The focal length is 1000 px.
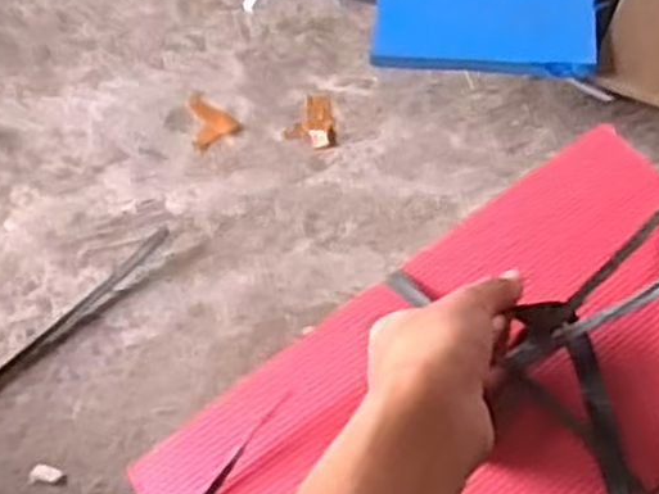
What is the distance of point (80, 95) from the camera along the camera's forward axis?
2.500 feet

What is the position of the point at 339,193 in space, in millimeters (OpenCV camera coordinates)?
(8, -38, 699)

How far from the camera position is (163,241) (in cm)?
69.1

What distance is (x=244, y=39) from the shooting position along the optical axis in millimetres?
769

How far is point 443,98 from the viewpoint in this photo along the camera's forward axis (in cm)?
72.7

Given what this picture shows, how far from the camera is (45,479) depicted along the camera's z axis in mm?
633

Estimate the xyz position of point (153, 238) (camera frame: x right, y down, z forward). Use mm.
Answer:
(-116, -7, 692)

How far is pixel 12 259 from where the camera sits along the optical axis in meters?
0.700

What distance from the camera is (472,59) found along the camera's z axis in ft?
2.118

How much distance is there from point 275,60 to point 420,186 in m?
0.157

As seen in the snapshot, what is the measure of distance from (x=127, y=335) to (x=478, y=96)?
294 mm

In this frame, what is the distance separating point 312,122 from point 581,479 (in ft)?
1.218

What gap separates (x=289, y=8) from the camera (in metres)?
0.778

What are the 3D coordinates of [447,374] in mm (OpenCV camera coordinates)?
(41, 43, 346)

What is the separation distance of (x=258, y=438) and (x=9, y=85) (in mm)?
433

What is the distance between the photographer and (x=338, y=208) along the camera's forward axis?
69.3cm
